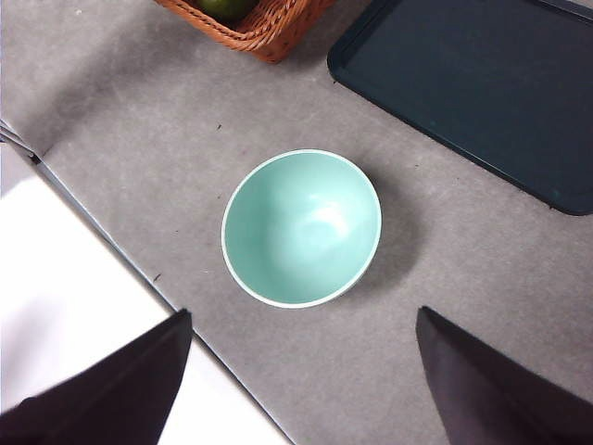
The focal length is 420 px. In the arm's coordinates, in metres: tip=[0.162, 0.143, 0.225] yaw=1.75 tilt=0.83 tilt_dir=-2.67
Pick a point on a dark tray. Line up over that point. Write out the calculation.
Dark tray: pixel (482, 82)
Spot straight below the gripper: (387, 371)
Offset right in the image ~ 0.097 m
Offset up in the image ~ 0.229 m
Image right, in the arm's axes = (cos(yaw), sin(yaw)) = (cos(1.75), sin(1.75)) = (-0.178, 0.984)
Image up, in the arm's axes = (-sin(yaw), cos(yaw)) = (-0.984, -0.178)
Move = offset right * image right + offset up * image up = 0.097 * (-0.178, 0.984) + 0.229 * (-0.984, -0.178) = (-0.243, 0.055) m
Target = tip + move = (0.162, 0.143) + (-0.243, 0.055) = (-0.081, 0.198) m
Length of the move = sqrt((-0.243)**2 + 0.055**2) = 0.249 m
Lined up before moving (within 0.02 m)? 0.249 >= 0.02, so no
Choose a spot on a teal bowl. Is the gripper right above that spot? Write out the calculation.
Teal bowl: pixel (300, 227)
Spot straight below the gripper: (387, 371)
Offset right in the image ~ -0.063 m
Offset up in the image ~ 0.114 m
Image right, in the arm's axes = (cos(yaw), sin(yaw)) = (cos(1.75), sin(1.75)) = (-0.178, 0.984)
Image up, in the arm's axes = (-sin(yaw), cos(yaw)) = (-0.984, -0.178)
Move = offset right * image right + offset up * image up = -0.063 * (-0.178, 0.984) + 0.114 * (-0.984, -0.178) = (-0.101, -0.082) m
Target = tip + move = (0.162, 0.143) + (-0.101, -0.082) = (0.061, 0.061) m
Length of the move = sqrt((-0.101)**2 + (-0.082)**2) = 0.130 m
Lined up (within 0.02 m)? 0.130 >= 0.02, so no
